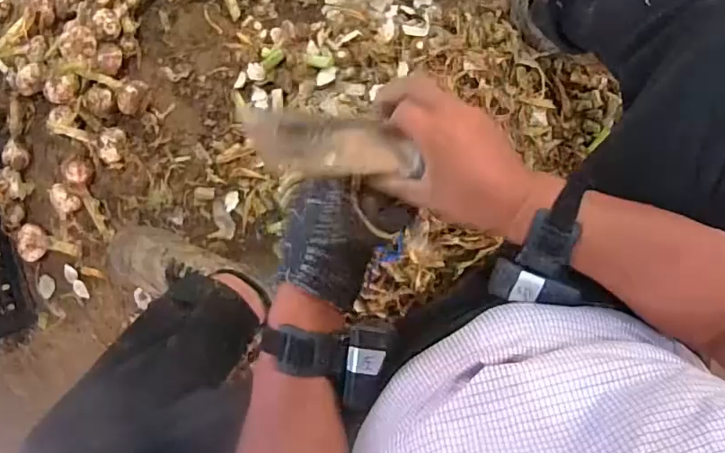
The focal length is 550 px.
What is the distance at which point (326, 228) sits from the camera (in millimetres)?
415

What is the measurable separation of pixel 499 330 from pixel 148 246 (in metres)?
0.52

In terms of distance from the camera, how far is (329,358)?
41.1cm

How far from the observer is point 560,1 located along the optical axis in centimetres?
57.7

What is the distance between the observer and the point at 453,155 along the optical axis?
38.1 cm

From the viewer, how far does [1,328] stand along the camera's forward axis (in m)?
0.75

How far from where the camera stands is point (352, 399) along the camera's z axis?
0.42 metres

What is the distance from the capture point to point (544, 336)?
37.3cm

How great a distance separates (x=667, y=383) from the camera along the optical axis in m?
0.28

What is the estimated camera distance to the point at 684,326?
1.137 ft

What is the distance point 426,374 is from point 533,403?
10.5 centimetres

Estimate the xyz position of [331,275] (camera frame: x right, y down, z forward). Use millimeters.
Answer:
(-23, 38, 425)

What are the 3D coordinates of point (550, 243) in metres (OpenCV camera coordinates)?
(0.135, 0.015, 0.383)

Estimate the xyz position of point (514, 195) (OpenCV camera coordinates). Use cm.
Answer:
(10.9, -2.0, 38.4)
